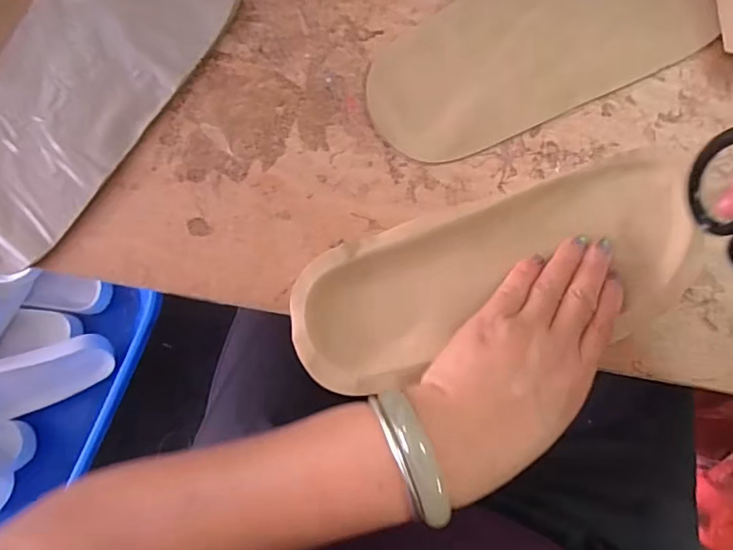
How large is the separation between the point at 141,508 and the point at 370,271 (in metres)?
0.17

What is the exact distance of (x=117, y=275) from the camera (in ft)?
1.11

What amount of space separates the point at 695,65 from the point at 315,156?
0.27 metres

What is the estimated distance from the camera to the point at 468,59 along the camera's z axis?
1.211ft

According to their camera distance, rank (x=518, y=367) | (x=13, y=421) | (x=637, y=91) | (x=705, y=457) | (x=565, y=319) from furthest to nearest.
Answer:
(x=705, y=457), (x=13, y=421), (x=637, y=91), (x=565, y=319), (x=518, y=367)

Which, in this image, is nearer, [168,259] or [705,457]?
[168,259]

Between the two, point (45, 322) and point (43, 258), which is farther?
point (45, 322)

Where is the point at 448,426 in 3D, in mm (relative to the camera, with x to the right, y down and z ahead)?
(38, 72, 244)

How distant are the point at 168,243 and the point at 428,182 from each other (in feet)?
0.57

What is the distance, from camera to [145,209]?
1.146ft

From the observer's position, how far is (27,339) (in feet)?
2.82

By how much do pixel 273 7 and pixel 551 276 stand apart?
260 millimetres

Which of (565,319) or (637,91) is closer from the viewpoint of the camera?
(565,319)

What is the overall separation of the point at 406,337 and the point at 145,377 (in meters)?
0.80

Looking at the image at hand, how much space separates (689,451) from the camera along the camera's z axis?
0.50 m

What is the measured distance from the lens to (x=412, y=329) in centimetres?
30.8

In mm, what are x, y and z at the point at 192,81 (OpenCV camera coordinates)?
(-116, -127, 365)

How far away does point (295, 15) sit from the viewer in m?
0.38

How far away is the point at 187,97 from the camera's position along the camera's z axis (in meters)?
0.36

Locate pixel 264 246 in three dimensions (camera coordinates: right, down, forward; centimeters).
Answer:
(-6.6, -1.7, 34.5)

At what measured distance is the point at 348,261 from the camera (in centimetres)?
31.0

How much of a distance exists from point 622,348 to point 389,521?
193 mm

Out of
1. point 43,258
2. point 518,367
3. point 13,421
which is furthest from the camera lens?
point 13,421
